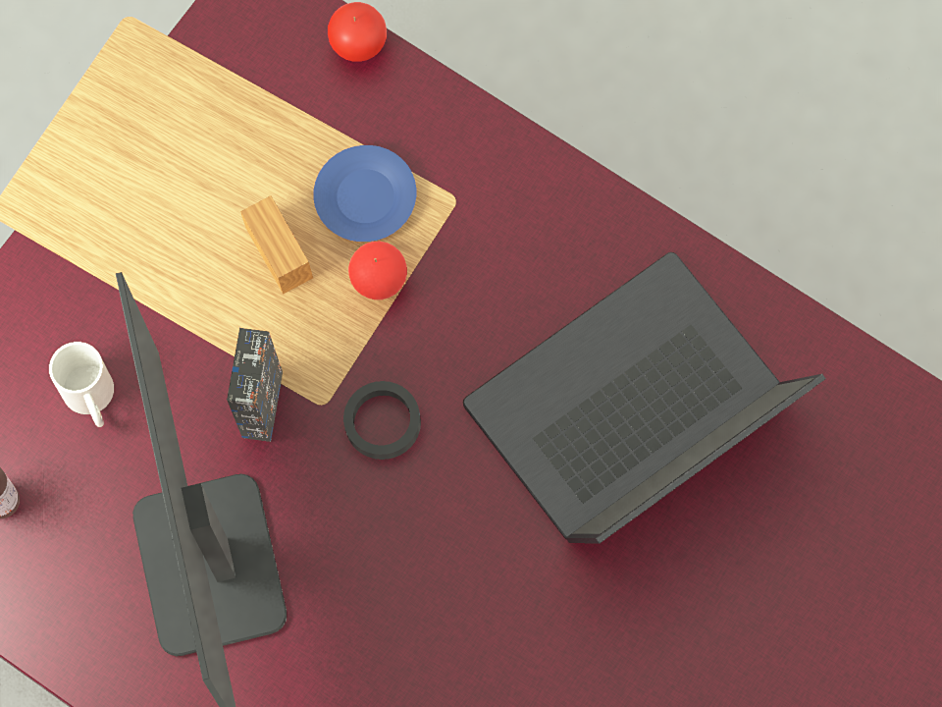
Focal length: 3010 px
The mug at [81, 379] is at a depth of 4.02 m.
The scene depth at the monitor at [203, 539] is 3.72 m.
From the lens, the plate at [364, 193] is about 4.09 m away.
The picture puts point [597, 207] at a depth of 4.07 m.
From the lens, point [558, 421] is about 3.97 m away.
The Euclidean distance from the mug at [81, 379] to point [558, 421] measures 0.64 m.
From the camera's viewpoint, the farther of point [27, 396] and point [640, 7] is point [640, 7].
